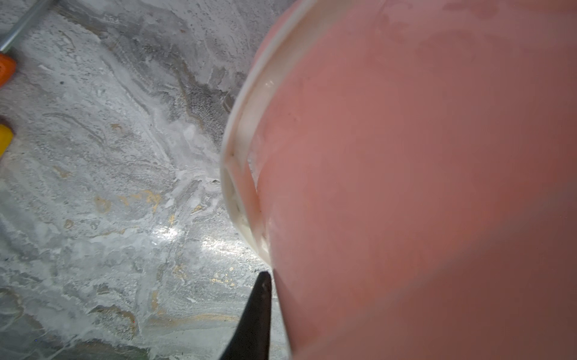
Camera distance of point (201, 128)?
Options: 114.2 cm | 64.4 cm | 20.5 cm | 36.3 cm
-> 20.5 cm
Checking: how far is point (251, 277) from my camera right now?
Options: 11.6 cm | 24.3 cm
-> 24.3 cm
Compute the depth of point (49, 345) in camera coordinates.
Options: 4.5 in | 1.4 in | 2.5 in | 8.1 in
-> 8.1 in
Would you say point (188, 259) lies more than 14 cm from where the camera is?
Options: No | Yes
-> Yes
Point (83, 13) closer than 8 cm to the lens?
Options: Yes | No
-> No
